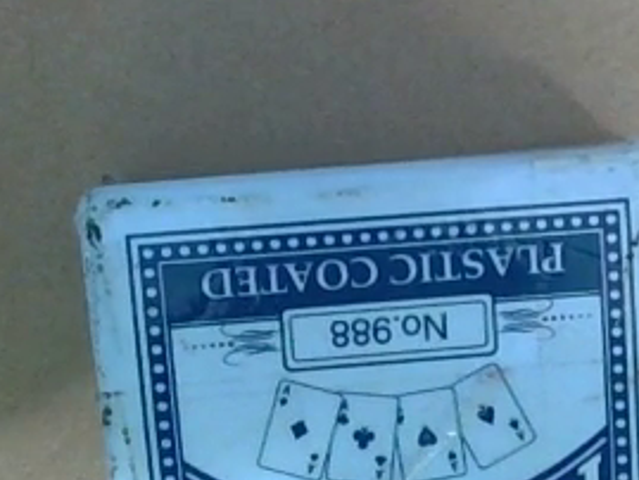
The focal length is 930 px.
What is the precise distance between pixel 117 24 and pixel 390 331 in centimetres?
5.5

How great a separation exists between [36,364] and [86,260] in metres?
0.03

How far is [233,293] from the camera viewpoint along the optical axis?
10.1cm

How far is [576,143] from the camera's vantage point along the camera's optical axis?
120 mm

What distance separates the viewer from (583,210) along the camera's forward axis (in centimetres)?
9.8

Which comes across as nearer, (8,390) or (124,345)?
(124,345)

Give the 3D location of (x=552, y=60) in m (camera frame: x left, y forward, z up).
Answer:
(-0.031, 0.119, 0.024)

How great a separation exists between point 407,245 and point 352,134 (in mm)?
26

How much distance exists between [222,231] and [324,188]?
12 mm

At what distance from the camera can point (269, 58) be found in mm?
121

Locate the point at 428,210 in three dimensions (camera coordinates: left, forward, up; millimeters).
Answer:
(-12, 100, 3)

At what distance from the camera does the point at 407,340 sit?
0.10 m

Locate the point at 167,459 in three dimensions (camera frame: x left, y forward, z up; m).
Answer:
(0.016, 0.103, -0.024)

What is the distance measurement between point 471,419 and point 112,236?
4.3 centimetres

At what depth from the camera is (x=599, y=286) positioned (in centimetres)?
9.9

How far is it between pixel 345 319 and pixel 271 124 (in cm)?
3.3

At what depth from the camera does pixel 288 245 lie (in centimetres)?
10.0

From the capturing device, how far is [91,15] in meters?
0.12

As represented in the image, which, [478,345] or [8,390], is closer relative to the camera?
[478,345]

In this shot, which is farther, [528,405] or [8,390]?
[8,390]

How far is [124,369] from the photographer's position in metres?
0.10
